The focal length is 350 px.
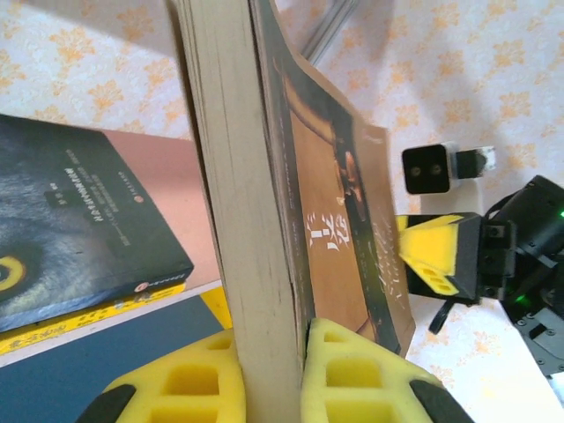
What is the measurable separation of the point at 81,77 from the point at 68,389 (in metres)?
0.416

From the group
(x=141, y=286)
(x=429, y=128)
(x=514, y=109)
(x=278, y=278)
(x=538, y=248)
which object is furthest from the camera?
(x=429, y=128)

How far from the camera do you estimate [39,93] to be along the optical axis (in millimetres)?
477

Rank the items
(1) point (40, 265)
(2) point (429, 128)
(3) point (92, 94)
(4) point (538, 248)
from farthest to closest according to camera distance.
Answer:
1. (2) point (429, 128)
2. (3) point (92, 94)
3. (4) point (538, 248)
4. (1) point (40, 265)

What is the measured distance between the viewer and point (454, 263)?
0.216 metres

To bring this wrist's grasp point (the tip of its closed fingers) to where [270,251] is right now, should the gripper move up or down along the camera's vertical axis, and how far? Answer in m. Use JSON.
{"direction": "up", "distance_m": 0.028}

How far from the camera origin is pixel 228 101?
5.9cm

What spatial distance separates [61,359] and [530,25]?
34.87 inches

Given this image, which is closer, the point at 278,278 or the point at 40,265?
the point at 278,278

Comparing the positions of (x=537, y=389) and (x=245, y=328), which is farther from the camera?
(x=537, y=389)

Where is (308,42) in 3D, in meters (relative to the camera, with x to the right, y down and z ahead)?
(0.071, -0.389, 0.791)

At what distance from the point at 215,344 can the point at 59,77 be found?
544mm

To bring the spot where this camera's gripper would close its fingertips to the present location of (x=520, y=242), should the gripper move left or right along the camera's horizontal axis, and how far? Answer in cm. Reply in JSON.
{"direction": "right", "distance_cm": 21.0}

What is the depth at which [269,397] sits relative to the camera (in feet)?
0.198

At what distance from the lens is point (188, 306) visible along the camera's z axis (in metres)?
0.590

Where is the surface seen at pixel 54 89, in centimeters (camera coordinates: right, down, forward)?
(-31.8, -17.5, 48.8)

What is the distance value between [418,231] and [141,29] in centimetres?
50.0

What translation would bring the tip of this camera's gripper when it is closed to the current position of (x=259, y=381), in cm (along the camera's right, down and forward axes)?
(-0.5, -0.4, -3.0)

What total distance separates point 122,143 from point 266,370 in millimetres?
320

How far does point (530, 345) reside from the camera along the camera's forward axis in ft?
1.003

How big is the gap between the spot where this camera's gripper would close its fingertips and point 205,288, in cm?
18.8

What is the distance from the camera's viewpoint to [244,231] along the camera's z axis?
0.203ft

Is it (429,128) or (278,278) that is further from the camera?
(429,128)

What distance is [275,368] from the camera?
64 millimetres

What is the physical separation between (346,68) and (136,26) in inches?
18.23

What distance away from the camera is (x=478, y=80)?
650 millimetres

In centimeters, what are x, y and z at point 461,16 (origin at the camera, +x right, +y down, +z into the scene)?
(35.0, -37.4, 65.5)
